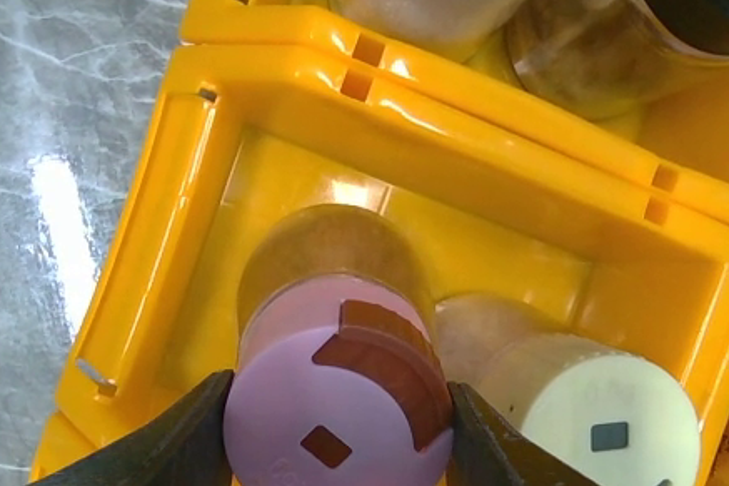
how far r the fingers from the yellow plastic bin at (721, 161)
138 mm.
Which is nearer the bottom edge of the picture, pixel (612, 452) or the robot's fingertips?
Pixel (612, 452).
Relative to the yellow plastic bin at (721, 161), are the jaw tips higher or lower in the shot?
Lower.
